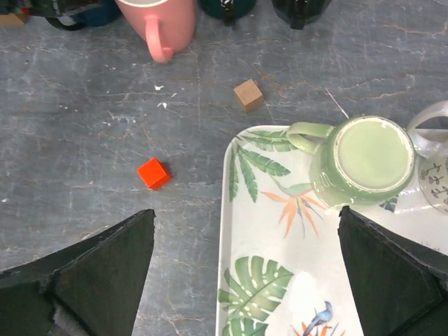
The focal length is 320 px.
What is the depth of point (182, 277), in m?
0.36
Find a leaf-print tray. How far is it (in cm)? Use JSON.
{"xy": [287, 316], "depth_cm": 34.7}
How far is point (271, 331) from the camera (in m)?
0.34
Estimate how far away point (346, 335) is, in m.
0.34
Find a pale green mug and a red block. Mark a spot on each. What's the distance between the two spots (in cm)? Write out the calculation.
Pale green mug: at (364, 156), depth ~ 28.7 cm
Red block: at (153, 174), depth ~ 35.8 cm
Difference across the image ~ 21.0 cm
Depth difference = 35.8 - 28.7 = 7.1 cm
Distance = sqrt(difference across the image**2 + depth difference**2) = sqrt(21.0**2 + 7.1**2) = 22.2 cm
